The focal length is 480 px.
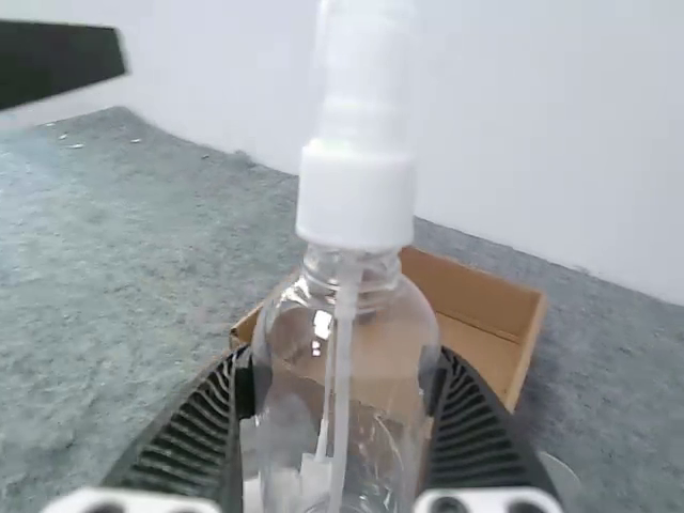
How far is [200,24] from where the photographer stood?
1.858 ft

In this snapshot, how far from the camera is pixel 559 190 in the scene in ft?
1.462

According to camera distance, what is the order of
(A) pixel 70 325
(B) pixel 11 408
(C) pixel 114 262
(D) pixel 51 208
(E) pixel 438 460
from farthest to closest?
1. (D) pixel 51 208
2. (C) pixel 114 262
3. (A) pixel 70 325
4. (B) pixel 11 408
5. (E) pixel 438 460

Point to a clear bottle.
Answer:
[342, 428]

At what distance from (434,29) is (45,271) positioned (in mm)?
389

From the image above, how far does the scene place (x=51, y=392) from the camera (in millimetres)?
286

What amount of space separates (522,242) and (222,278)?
0.961 ft

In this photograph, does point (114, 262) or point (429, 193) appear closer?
point (114, 262)

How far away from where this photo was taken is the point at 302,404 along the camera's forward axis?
0.099 meters

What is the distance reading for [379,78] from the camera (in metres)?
0.077

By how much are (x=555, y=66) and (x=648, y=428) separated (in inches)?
11.23

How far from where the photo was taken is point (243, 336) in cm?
27.6

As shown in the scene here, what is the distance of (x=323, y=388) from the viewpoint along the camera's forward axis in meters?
0.095

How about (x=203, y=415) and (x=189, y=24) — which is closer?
(x=203, y=415)

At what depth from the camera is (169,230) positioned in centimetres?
45.3

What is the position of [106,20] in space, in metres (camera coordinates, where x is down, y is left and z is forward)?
(-0.313, 0.325, 0.638)

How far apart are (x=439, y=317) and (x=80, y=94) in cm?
66.7

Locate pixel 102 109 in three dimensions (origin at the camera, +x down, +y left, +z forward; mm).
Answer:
(-216, 365, 706)
